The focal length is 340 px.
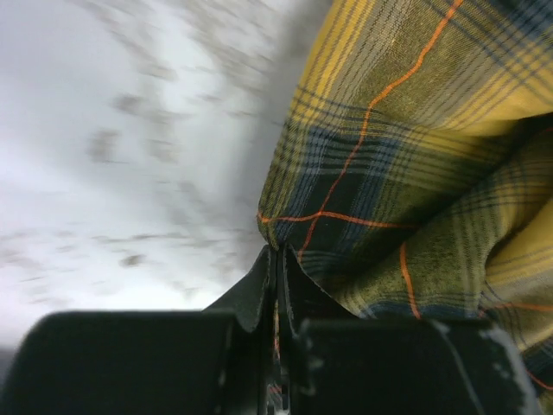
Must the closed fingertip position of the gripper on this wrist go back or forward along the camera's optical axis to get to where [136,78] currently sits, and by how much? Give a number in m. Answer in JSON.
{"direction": "back", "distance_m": 0.021}

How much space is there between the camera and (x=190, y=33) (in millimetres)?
122

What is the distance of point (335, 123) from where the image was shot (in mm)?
135

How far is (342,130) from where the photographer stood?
13.9cm

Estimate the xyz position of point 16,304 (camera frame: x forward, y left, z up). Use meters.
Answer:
(0.185, 0.146, -0.053)

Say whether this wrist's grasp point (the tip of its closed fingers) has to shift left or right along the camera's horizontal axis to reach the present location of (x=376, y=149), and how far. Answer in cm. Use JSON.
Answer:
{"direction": "right", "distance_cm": 4.4}

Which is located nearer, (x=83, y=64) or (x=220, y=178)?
(x=83, y=64)

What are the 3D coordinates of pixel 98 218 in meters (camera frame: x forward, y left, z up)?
(0.160, 0.087, -0.005)

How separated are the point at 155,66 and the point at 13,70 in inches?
2.03

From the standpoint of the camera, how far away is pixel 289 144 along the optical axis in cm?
13.7

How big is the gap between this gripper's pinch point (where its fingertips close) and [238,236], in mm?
32

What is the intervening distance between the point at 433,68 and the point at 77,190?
15.6cm

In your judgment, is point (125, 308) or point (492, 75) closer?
point (492, 75)

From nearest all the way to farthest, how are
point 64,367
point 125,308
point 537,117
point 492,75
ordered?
point 64,367
point 492,75
point 537,117
point 125,308

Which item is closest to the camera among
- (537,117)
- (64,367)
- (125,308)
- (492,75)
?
(64,367)

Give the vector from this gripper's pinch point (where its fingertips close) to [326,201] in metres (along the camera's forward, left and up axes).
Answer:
(0.011, -0.023, 0.022)

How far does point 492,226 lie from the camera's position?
0.145 m

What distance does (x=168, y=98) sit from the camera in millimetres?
133

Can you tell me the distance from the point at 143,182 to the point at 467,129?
14.2cm

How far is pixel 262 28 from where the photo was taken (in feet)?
0.403

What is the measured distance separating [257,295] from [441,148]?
0.113 metres

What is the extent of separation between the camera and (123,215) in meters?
0.160

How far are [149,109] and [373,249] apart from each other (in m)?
0.127

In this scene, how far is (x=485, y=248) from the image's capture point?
145mm

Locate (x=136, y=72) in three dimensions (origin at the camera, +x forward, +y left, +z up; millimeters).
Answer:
(127, 55, 52)

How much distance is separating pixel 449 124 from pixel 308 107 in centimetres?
5.9

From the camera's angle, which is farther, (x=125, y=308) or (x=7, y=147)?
(x=125, y=308)
